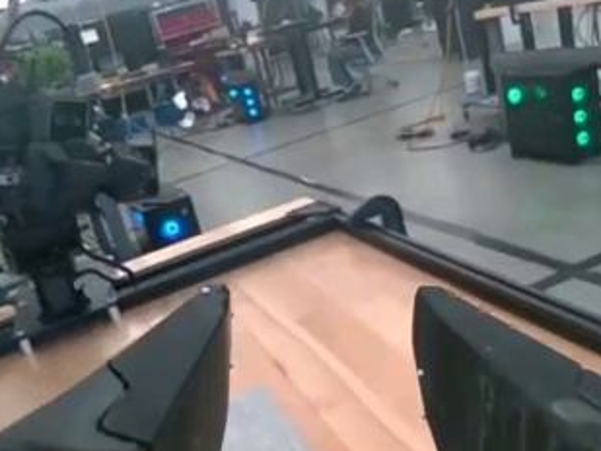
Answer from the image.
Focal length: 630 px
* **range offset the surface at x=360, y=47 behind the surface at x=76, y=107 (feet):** 15.5
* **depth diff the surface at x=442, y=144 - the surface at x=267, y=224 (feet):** 11.6
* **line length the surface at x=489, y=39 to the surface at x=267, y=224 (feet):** 11.9
